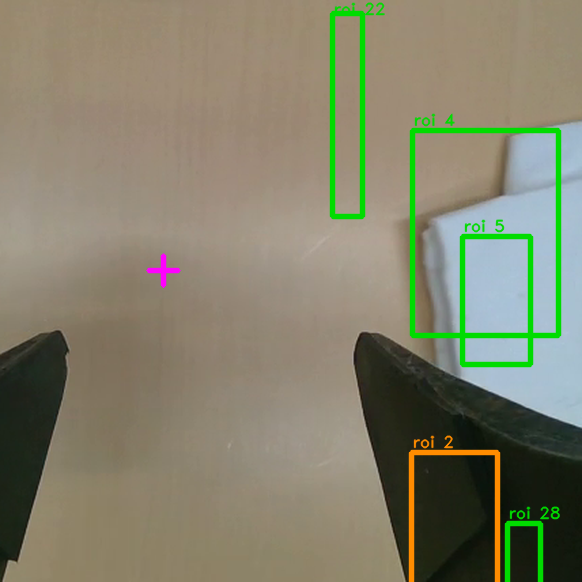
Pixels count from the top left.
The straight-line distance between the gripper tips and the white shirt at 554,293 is twenty-four centimetres.
